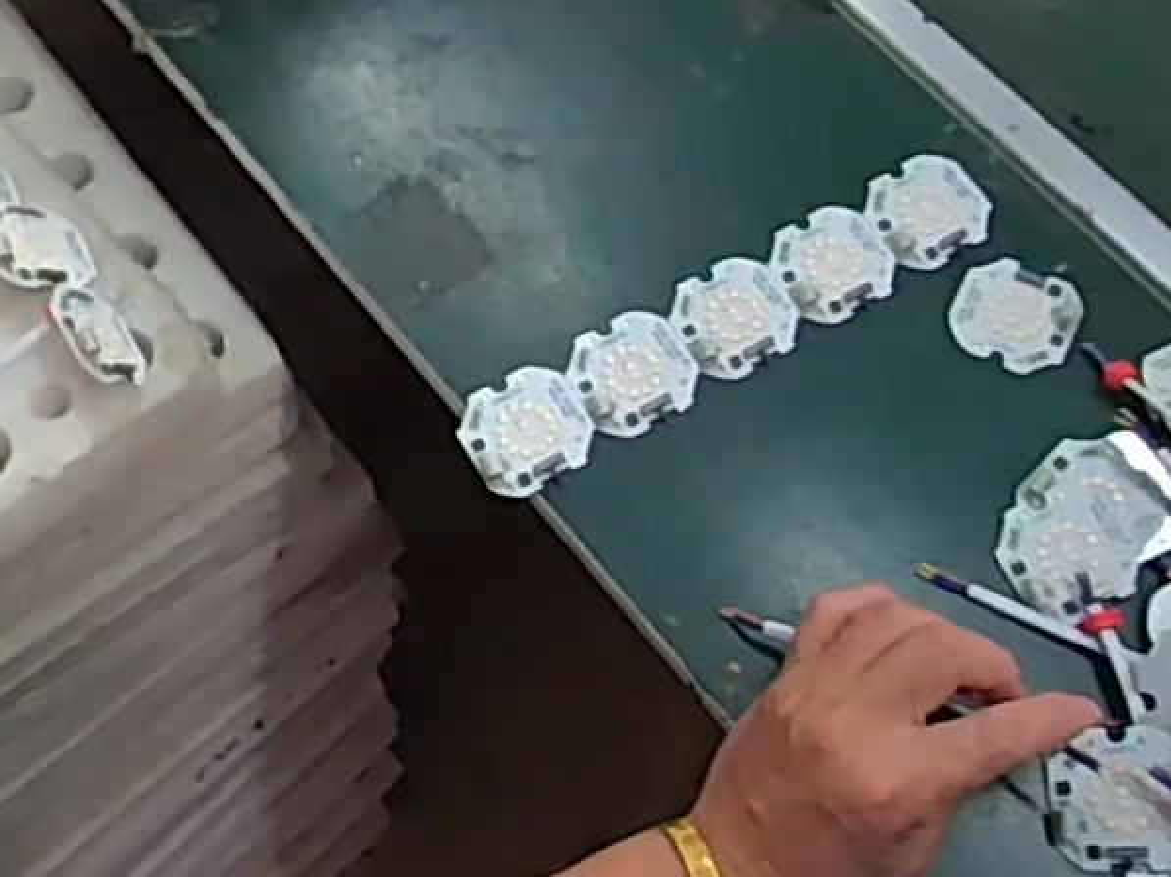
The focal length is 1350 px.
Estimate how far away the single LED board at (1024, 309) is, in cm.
54.4
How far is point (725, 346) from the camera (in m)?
0.541
